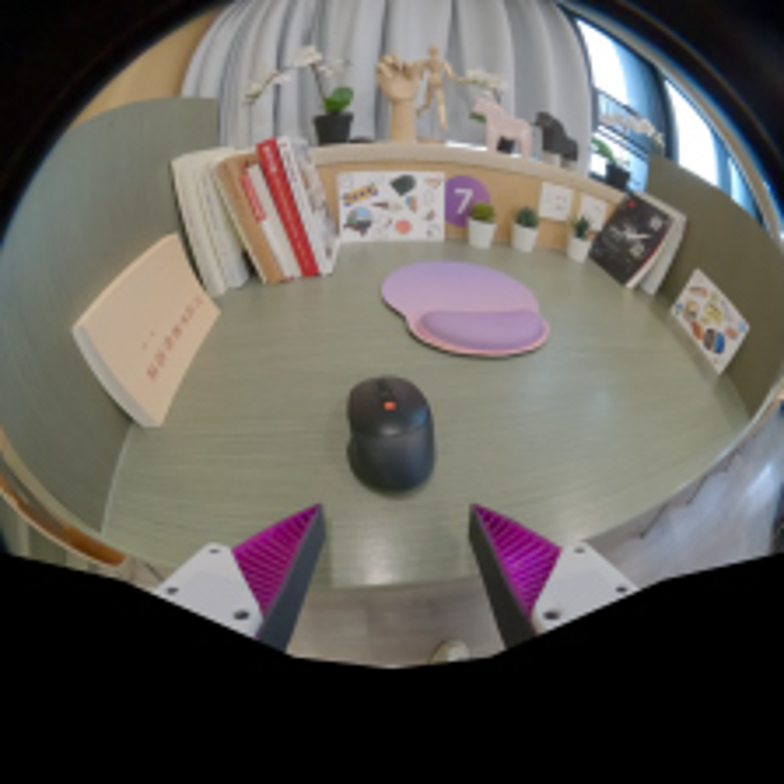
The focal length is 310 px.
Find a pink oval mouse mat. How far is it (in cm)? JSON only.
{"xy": [467, 302], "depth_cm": 39.6}
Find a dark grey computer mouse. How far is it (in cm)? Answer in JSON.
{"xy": [386, 435], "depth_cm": 21.1}
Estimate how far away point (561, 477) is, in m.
0.23
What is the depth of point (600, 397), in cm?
28.7
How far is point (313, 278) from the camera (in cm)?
46.0
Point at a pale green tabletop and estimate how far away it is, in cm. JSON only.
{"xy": [579, 421], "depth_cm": 26.5}
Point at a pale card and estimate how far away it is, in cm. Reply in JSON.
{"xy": [152, 323], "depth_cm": 25.9}
